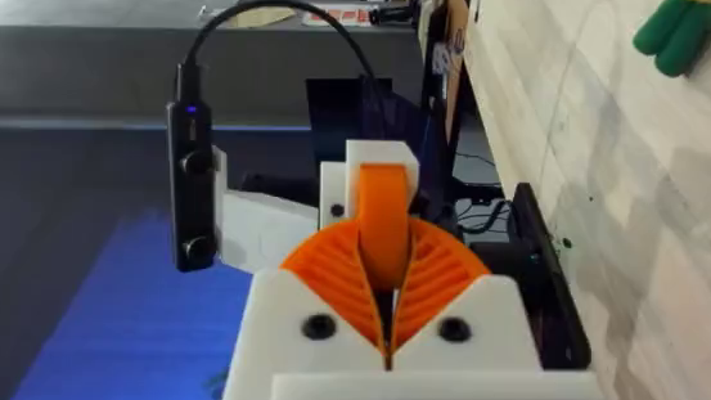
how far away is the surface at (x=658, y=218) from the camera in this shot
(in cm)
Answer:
Approx. 25.8 cm.
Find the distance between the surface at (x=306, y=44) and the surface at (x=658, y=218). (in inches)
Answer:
Approx. 113.9 in.
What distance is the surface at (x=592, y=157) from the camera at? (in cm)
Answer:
Approx. 33.9 cm.
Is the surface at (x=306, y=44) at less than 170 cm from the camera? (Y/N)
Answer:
N.
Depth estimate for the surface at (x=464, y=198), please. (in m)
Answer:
Approx. 1.136 m.
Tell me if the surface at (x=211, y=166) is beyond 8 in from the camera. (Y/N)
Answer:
Y.
